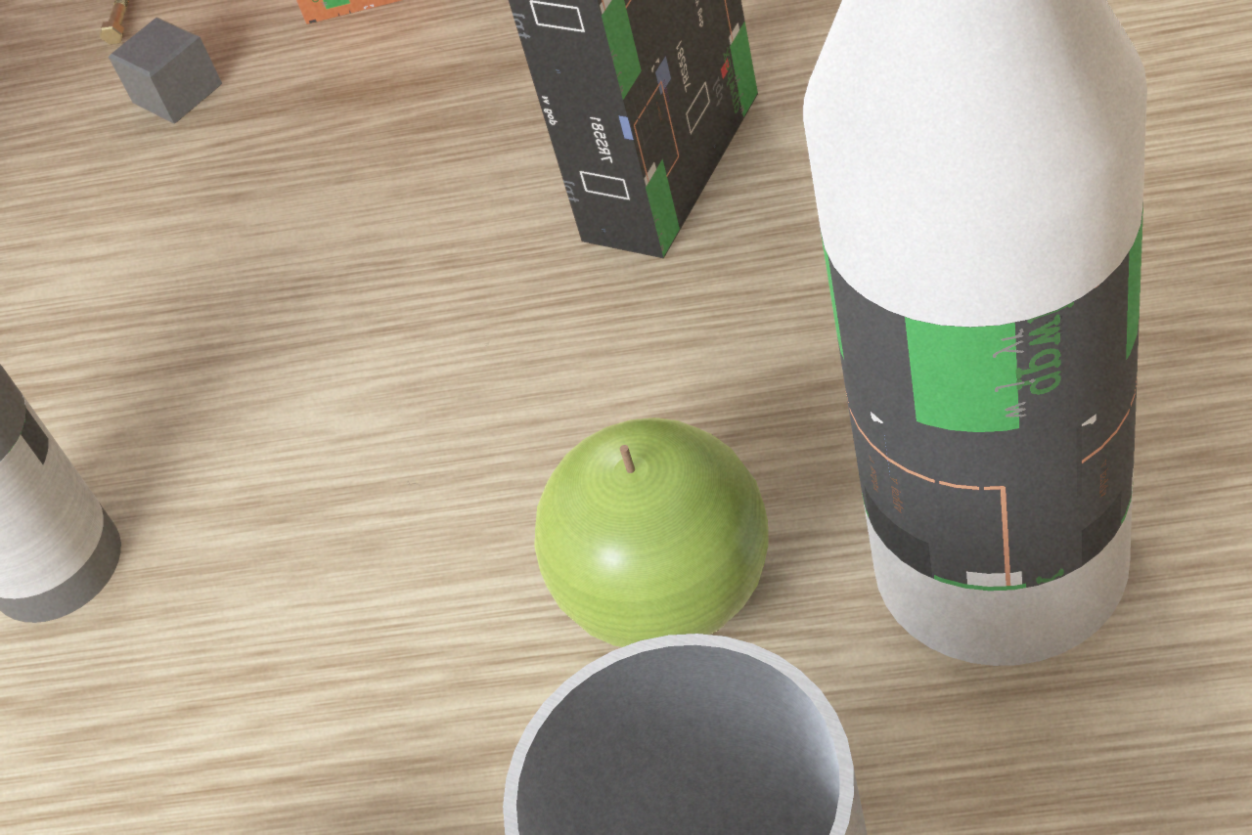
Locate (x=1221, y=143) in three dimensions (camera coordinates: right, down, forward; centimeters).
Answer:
(21.0, -9.7, 63.6)

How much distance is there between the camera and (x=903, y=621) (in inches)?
21.08

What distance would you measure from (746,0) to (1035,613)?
33.1 cm

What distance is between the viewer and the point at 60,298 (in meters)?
0.704

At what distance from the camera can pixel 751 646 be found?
1.346 ft

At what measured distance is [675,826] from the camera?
0.479 m

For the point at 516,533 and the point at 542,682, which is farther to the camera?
the point at 516,533

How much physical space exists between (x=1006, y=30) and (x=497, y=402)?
298 mm

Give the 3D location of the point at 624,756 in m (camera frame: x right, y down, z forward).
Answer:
(0.000, 0.083, 0.444)

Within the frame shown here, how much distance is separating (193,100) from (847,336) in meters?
0.408

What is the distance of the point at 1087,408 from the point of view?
44.2 centimetres

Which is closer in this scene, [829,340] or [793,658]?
[793,658]

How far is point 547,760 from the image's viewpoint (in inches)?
16.37

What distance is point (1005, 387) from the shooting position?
0.426 meters

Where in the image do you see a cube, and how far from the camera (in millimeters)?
[165,69], 742 millimeters

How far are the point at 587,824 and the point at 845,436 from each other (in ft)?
0.618

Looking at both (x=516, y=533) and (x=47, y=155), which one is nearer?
(x=516, y=533)

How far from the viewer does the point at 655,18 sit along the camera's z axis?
23.75 inches
